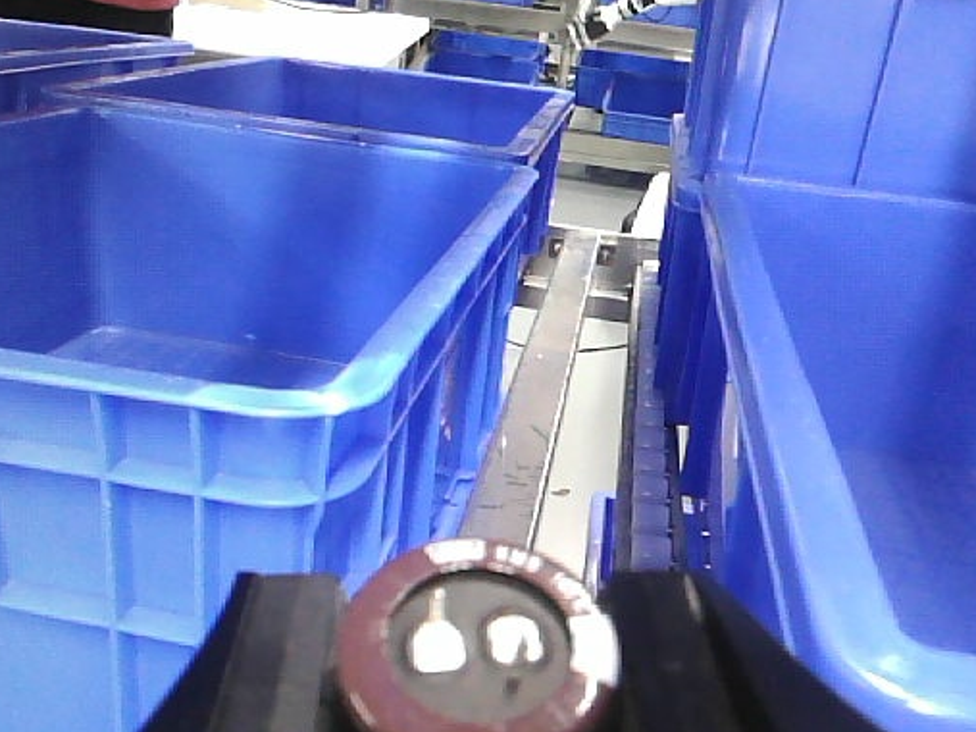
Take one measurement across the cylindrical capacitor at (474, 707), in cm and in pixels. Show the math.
True span ≈ 2.3 cm
Edge pixels: (347, 707), (605, 707)
Apparent span = 605 - 347 = 258 px
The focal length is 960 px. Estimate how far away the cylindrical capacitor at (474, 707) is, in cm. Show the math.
Distance = focal length · true span / apparent span = 960 · 2.3 / 258 = 8.6 cm
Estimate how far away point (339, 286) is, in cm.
66.5
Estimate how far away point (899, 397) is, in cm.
61.9
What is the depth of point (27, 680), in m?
0.296
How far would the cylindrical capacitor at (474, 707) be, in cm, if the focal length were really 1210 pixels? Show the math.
Distance = focal length · true span / apparent span = 1210 · 2.3 / 258 = 10.8 cm
